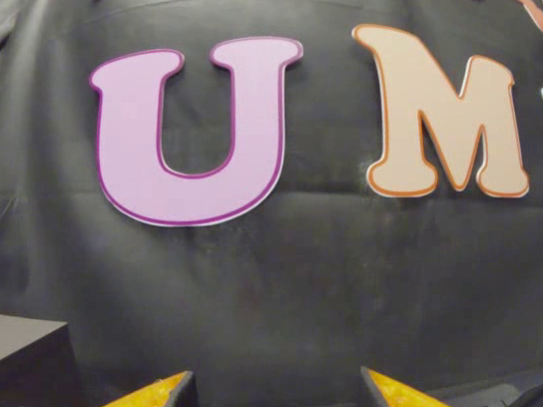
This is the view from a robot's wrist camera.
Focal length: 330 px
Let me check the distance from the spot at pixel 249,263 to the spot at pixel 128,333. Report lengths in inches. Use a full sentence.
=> The 3D distance between the spot at pixel 249,263 and the spot at pixel 128,333 comes to 8.5 in.
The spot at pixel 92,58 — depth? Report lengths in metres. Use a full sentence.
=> Relative to the camera, the spot at pixel 92,58 sits at a depth of 0.418 m.
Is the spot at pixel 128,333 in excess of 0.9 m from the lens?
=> No
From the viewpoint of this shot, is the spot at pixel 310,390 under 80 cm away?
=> Yes
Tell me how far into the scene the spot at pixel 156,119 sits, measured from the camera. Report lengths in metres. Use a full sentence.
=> The spot at pixel 156,119 has a depth from the camera of 0.418 m.
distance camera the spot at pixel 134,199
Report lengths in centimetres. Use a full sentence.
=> The distance from the camera to the spot at pixel 134,199 is 41.3 cm.
